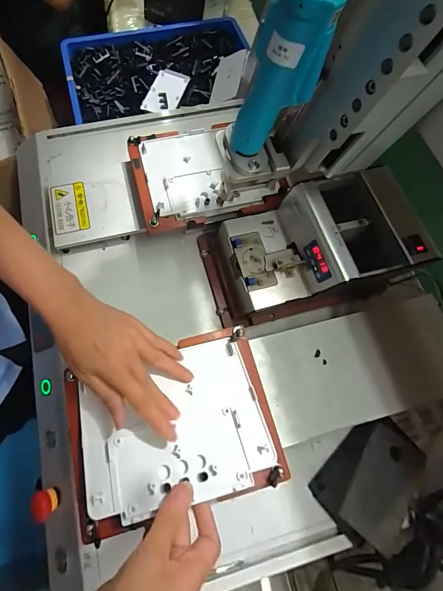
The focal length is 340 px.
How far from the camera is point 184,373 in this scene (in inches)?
16.33

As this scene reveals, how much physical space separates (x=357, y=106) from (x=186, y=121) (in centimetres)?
40.1

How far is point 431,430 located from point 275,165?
40.4cm

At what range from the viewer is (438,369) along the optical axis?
526 mm

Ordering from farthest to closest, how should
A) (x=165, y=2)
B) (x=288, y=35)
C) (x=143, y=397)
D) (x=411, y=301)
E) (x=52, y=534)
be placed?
(x=165, y=2)
(x=411, y=301)
(x=52, y=534)
(x=143, y=397)
(x=288, y=35)

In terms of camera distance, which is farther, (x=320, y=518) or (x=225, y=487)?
(x=320, y=518)

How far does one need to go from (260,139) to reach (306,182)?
115mm

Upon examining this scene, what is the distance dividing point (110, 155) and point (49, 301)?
29.7 centimetres

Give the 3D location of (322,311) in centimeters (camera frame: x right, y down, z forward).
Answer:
(13.7, 1.0, 54.3)

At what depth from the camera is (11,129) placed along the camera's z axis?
2.344 feet

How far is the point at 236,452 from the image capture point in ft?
1.32

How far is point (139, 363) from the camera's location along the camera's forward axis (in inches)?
14.46

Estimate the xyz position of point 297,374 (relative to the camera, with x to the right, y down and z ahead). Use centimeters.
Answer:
(8.7, 8.7, 48.9)

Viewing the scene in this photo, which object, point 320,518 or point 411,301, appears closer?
point 320,518

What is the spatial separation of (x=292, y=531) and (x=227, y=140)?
1.465 feet

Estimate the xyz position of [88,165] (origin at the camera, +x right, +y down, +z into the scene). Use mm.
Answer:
(-218, -213, 497)

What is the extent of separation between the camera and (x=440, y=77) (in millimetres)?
240

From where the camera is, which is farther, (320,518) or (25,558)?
(25,558)

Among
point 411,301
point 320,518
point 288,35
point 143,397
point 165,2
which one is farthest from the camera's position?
point 165,2

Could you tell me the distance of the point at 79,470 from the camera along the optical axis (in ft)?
1.24

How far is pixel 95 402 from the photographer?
0.40 meters

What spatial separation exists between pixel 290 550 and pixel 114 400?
274 millimetres

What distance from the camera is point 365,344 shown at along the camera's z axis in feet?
1.68
